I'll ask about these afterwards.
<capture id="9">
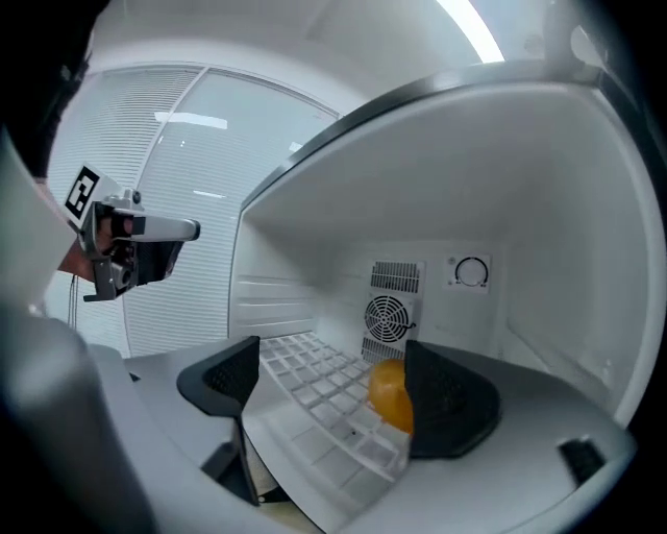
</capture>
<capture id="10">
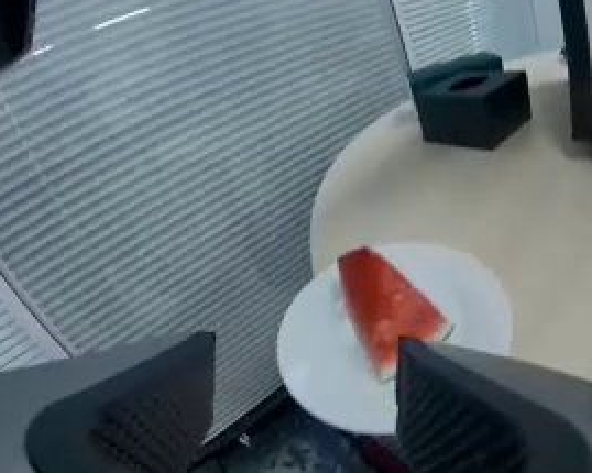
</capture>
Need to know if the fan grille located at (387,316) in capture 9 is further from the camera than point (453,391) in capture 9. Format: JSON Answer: {"estimate": true}
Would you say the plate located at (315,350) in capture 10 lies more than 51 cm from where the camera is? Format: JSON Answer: {"estimate": false}
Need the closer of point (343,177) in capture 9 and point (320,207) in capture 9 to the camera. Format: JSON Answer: {"estimate": "point (343,177) in capture 9"}
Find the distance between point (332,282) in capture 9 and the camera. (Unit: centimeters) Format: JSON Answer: {"estimate_cm": 36.4}
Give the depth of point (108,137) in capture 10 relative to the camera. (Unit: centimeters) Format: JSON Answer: {"estimate_cm": 53.8}
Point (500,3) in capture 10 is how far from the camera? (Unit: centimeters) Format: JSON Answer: {"estimate_cm": 101.5}
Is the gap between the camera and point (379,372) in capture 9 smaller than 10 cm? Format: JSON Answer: {"estimate": false}
